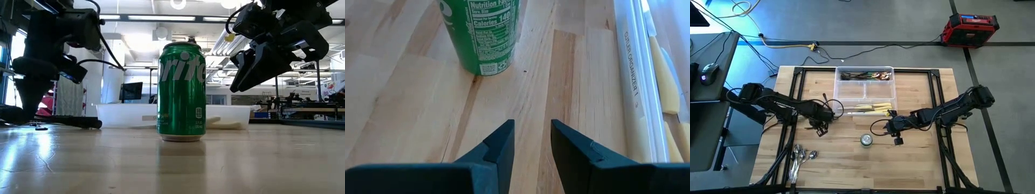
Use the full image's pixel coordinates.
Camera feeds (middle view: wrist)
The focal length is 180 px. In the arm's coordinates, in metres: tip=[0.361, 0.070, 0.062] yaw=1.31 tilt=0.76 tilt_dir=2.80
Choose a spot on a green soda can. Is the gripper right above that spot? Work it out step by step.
Green soda can: at (484, 32)
Going straight down, the gripper lands at: (521, 144)
Gap right in the picture ≈ -0.036 m
Gap up in the picture ≈ 0.071 m
Picture right, in the arm's axes = (cos(yaw), sin(yaw)) = (cos(1.31), sin(1.31)) = (0.258, 0.966)
Picture up, in the arm's axes = (-sin(yaw), cos(yaw)) = (-0.966, 0.258)
Move = gap right · picture right + gap up · picture up = -0.036 · (0.258, 0.966) + 0.071 · (-0.966, 0.258) = (-0.078, -0.016) m
New position = tip + move = (0.361, 0.070) + (-0.078, -0.016) = (0.283, 0.054) m
Distance to move = √((-0.078)² + (-0.016)²) = 0.080 m
Lined up (within 0.02 m)? 0.080 ≥ 0.02, so no
